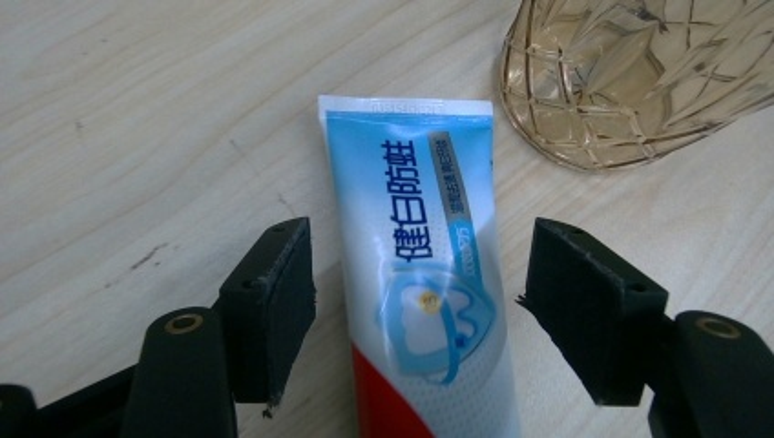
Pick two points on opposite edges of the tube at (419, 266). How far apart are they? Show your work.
True span ≈ 4.1 cm
Edges: (346, 272), (497, 260)
Span in the image = sqrt((497 - 346)^2 + (272 - 260)^2) = 151 px
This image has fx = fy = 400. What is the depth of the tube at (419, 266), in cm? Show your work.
Depth = focal length * true span / span in the image = 400 * 4.1 / 151 = 10.9 cm
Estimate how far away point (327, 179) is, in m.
0.135
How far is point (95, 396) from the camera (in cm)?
6.2
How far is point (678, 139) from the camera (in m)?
0.117
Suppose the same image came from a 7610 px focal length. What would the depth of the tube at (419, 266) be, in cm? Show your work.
Depth = focal length * true span / span in the image = 7610 * 4.1 / 151 = 206.6 cm
